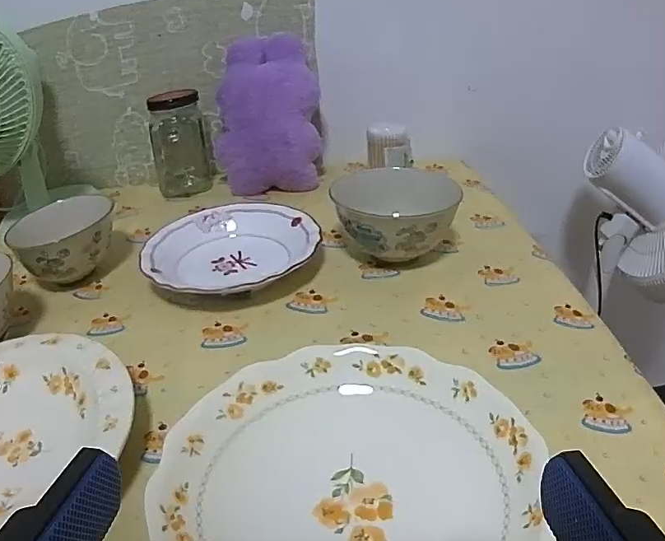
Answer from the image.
Q: How much larger is the depth of pixel (50,3) than that of pixel (73,403), in millimetres?
A: 272 mm.
Q: How far does the small plate at pixel (231,258) sit from the scalloped plate at pixel (351,503), in millimetres?
A: 307 mm.
Q: Let me know the depth of the small plate at pixel (231,258). In millimetres, please.
A: 508 mm.
